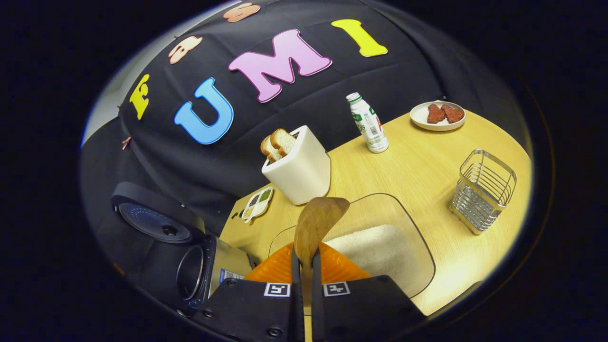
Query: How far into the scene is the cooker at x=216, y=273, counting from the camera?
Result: About 17.1 centimetres
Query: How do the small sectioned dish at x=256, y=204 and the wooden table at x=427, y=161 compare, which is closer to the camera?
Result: The wooden table
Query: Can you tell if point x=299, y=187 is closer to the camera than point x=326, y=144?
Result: Yes
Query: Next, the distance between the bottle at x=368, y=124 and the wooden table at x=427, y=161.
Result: About 19.0 centimetres
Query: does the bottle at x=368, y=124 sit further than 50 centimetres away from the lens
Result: No
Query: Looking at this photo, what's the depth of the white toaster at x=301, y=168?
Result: About 34.8 centimetres
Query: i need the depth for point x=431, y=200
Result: About 21.3 centimetres
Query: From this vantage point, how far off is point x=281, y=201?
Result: About 50.7 centimetres
